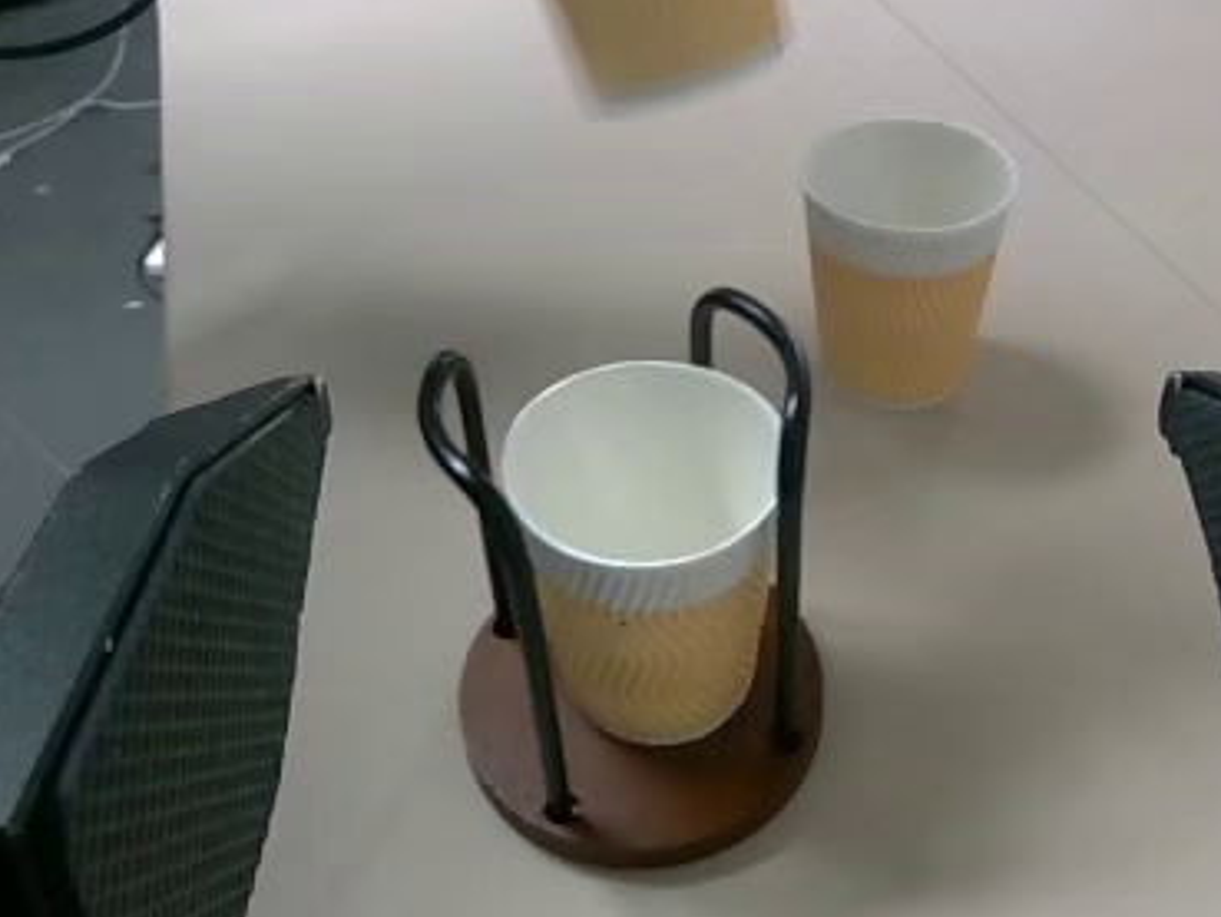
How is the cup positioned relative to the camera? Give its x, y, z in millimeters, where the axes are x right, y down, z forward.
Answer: (104, -29, 463)
